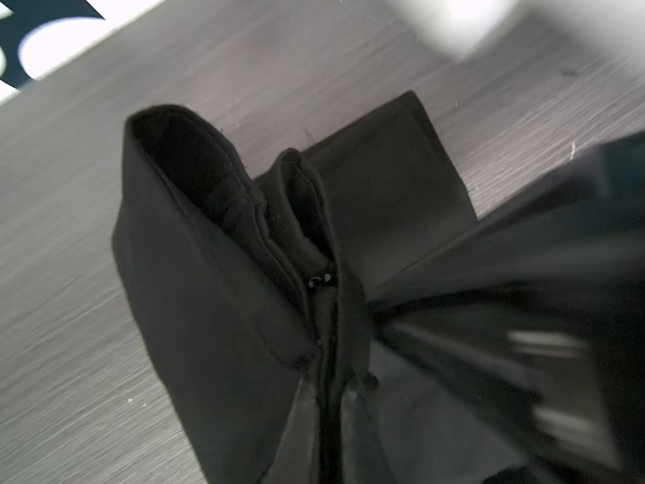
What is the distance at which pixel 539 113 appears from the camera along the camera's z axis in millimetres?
214

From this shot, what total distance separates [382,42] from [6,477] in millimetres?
447

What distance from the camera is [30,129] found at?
0.267 m

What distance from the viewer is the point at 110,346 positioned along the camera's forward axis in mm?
231

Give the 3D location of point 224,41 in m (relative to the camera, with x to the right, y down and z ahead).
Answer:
(-0.090, -0.174, 0.254)

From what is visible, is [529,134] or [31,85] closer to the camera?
[529,134]

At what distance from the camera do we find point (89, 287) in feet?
0.784

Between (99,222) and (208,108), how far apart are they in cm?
13.4

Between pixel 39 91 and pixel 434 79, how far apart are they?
0.373 meters

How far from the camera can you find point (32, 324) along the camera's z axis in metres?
0.241

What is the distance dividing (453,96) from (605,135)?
0.113m

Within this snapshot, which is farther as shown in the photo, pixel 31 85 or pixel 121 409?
pixel 31 85

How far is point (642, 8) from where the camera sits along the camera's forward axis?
21.5 cm

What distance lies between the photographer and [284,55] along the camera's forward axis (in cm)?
24.5

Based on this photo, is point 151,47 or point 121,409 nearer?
point 121,409

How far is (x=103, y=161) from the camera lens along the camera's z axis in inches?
9.99

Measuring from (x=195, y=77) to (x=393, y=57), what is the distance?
0.179 metres

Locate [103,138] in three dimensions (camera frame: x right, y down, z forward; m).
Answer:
(-0.201, -0.090, 0.257)

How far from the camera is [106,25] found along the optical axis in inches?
11.06

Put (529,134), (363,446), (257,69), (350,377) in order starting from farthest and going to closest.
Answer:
(257,69) > (529,134) > (350,377) > (363,446)

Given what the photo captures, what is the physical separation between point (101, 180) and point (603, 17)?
1.446 ft

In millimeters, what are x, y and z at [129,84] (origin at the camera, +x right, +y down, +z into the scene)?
(-182, -139, 261)

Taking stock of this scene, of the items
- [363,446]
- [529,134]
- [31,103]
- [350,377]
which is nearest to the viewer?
[363,446]
